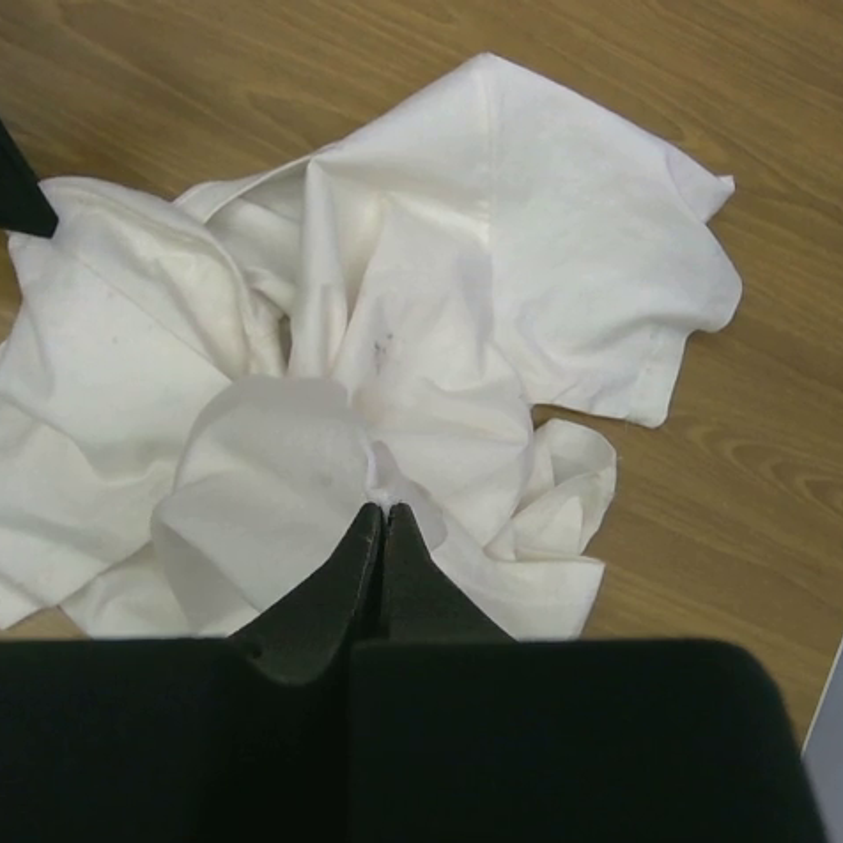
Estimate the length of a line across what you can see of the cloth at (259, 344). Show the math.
Real size: about 35.4 cm
Opposite edges: (5, 344), (683, 346)
Apparent size = sqrt((683 - 5)^2 + (346 - 344)^2) = 678 px
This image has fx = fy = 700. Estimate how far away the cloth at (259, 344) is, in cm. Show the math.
Depth = focal length * real size / apparent size = 700 * 35.4 / 678 = 36.5 cm
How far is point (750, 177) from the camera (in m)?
0.416
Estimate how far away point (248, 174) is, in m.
0.375
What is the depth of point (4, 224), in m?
0.316
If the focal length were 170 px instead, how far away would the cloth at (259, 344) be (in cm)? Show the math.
Depth = focal length * real size / apparent size = 170 * 35.4 / 678 = 8.9 cm
